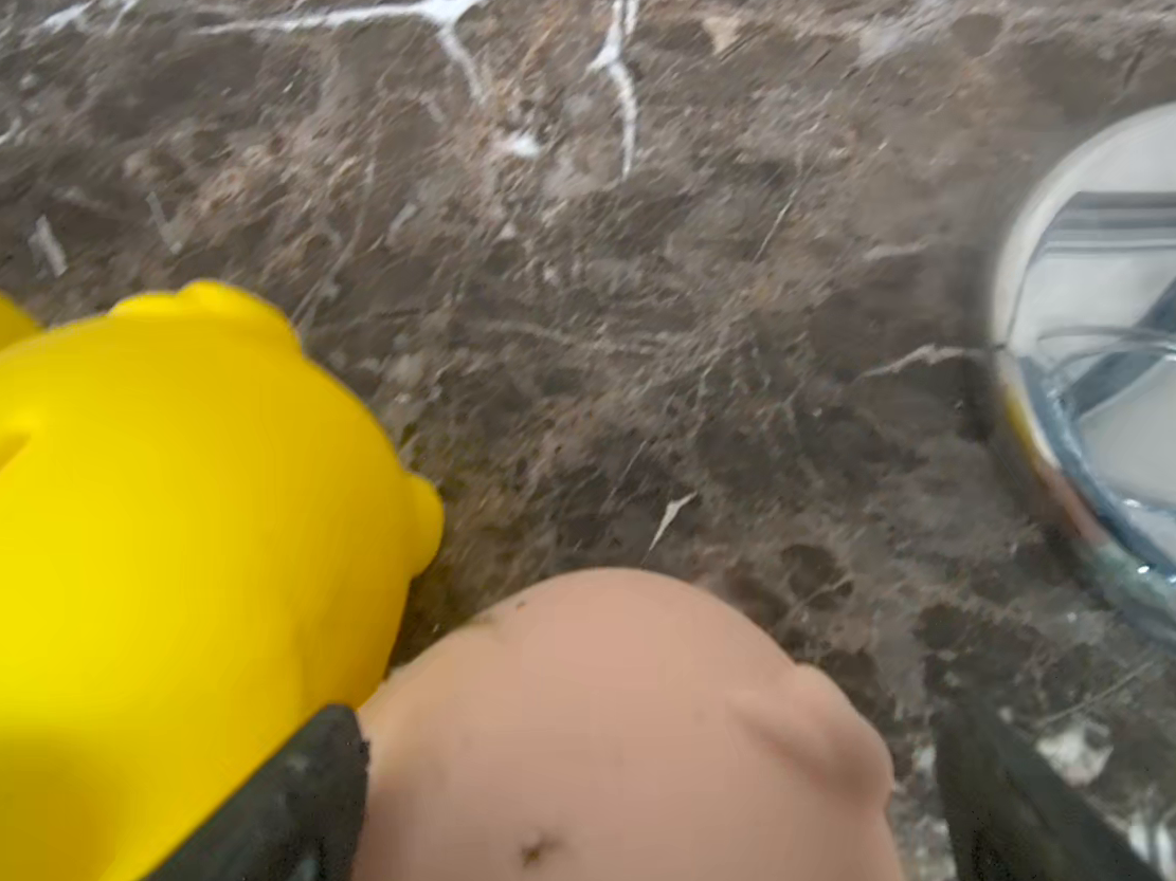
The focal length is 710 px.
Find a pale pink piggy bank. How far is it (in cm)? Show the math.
Pixel: (632, 786)
Edge pixels: (371, 774), (890, 774)
Span in pixels = 890 - 371 = 519 px
Physical span ~ 7.0 cm
Depth = focal length * physical span / span in pixels = 710 * 7.0 / 519 = 9.6 cm
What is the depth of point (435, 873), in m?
0.085
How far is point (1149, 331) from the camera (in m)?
0.180
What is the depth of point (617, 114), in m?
0.244
